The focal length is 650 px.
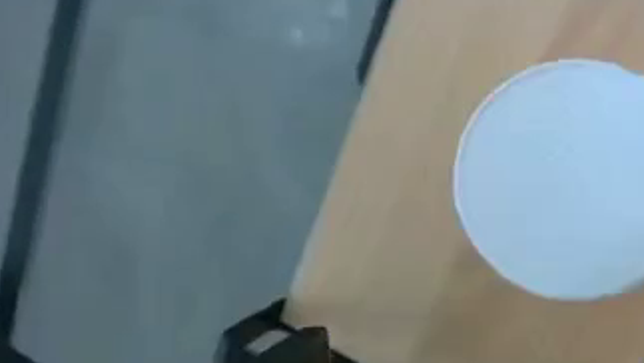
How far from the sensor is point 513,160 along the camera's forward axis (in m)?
0.119

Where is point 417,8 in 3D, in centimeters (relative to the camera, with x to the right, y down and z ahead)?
(2.9, -5.1, 19.5)

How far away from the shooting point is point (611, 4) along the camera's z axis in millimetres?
171

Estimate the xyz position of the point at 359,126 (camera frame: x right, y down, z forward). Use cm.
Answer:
(1.3, -1.7, 20.6)

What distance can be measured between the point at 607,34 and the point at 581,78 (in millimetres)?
70

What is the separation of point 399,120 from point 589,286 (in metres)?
0.098

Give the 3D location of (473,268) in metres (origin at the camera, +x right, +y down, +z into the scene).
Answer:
(0.046, 0.026, 0.191)

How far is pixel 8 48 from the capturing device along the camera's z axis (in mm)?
1271

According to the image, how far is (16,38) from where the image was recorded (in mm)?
1260

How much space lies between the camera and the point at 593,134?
11.2cm

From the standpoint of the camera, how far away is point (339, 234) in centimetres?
21.1

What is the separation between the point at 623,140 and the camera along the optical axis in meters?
0.110

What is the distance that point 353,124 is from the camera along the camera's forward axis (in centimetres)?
20.7

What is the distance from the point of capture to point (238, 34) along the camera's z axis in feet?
3.489

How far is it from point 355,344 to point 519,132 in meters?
0.114

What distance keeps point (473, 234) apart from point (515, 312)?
0.245ft
